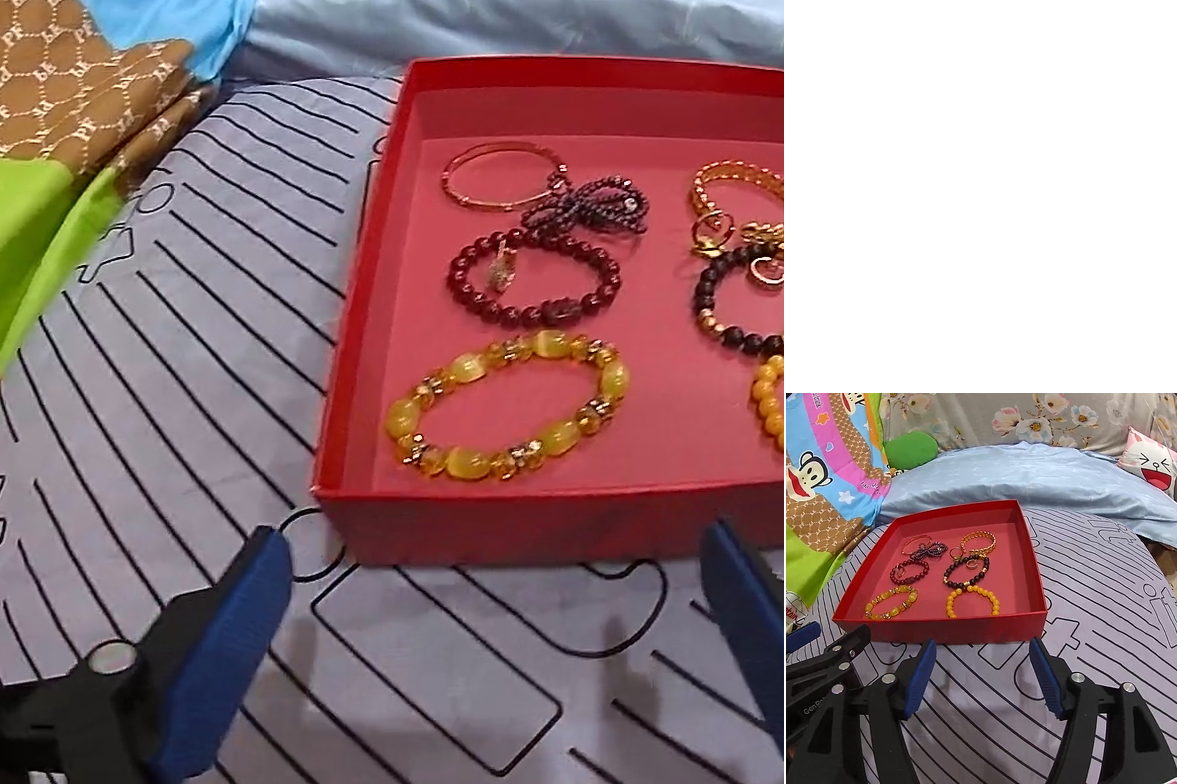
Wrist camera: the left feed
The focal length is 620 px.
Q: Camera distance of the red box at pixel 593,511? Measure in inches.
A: 5.6 in
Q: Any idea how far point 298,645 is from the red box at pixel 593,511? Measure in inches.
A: 3.8 in
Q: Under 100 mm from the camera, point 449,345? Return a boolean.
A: false
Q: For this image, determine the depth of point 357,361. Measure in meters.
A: 0.190 m
